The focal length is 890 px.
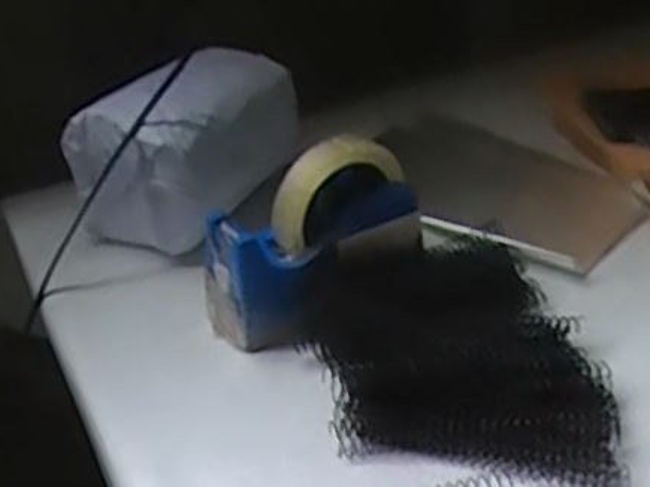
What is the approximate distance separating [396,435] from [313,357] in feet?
0.305

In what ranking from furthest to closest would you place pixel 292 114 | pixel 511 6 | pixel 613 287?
1. pixel 511 6
2. pixel 292 114
3. pixel 613 287

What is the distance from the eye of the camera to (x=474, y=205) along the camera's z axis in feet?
2.901

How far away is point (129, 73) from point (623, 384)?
41.8 centimetres

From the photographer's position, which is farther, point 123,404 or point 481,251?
point 481,251

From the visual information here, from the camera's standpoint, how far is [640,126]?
692 millimetres

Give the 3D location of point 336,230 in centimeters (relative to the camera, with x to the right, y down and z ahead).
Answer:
(0.8, -0.9, 62.5)

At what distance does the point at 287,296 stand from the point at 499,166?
35.5 cm

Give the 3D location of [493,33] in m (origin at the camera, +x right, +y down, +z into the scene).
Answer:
(0.226, -0.281, 1.200)

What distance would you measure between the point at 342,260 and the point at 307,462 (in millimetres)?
151

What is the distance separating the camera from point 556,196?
89.9cm

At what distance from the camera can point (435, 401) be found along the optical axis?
1.787 ft

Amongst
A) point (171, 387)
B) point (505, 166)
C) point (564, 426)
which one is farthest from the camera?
point (505, 166)

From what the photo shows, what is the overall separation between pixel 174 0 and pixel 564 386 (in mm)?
381

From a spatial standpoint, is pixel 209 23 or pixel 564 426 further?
pixel 209 23

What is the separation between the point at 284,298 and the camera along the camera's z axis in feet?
1.989

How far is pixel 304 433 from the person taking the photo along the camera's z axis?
545mm

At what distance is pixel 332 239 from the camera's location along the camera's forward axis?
2.046ft

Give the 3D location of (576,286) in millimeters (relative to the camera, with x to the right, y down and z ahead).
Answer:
(186, 32, 665)

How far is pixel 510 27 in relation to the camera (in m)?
1.219

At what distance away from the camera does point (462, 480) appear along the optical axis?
50.9 centimetres

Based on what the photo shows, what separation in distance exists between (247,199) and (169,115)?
11.1 centimetres

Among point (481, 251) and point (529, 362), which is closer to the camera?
point (529, 362)
